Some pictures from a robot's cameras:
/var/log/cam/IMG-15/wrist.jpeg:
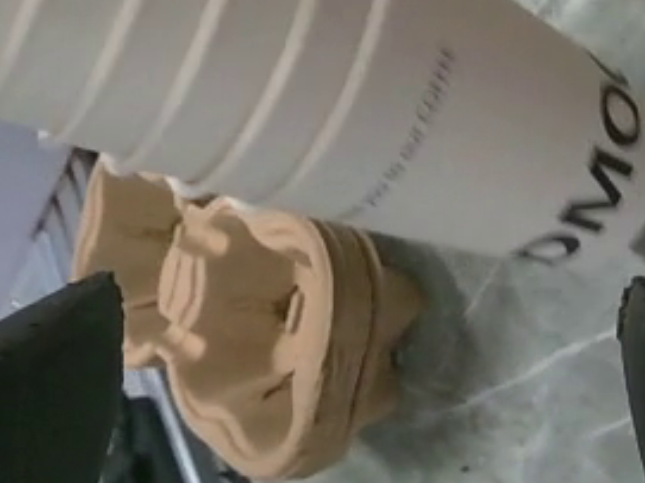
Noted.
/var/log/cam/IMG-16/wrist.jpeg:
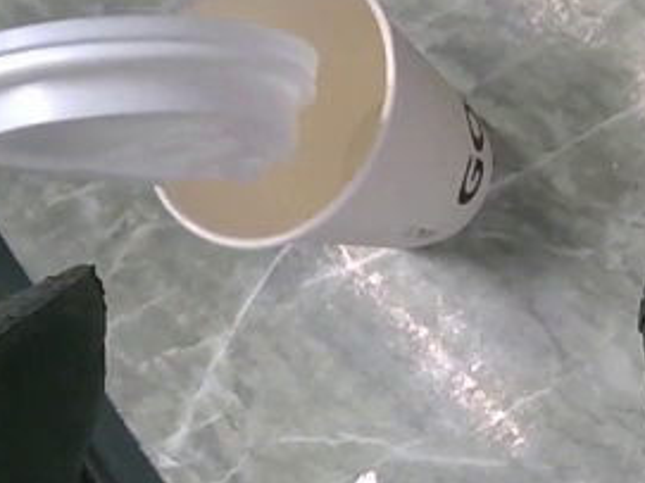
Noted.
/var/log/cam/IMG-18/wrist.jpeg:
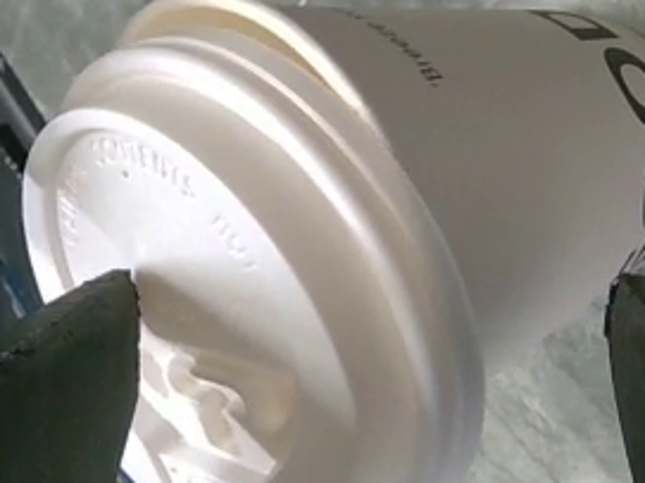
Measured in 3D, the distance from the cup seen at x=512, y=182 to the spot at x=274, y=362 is 2 inches.
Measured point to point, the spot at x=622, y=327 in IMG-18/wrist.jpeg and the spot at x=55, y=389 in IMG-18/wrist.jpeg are 3 inches apart.
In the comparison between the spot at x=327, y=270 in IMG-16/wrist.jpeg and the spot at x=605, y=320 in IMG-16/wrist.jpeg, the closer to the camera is the spot at x=605, y=320 in IMG-16/wrist.jpeg.
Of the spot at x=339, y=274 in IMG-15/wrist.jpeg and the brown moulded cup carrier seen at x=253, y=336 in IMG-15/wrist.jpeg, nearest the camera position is the spot at x=339, y=274 in IMG-15/wrist.jpeg.
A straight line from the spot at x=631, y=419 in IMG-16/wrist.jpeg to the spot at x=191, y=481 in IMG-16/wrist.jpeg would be 7 inches long.
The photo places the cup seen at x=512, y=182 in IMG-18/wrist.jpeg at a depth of 6 inches.
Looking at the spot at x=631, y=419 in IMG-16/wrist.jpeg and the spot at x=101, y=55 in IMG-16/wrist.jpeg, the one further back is the spot at x=631, y=419 in IMG-16/wrist.jpeg.
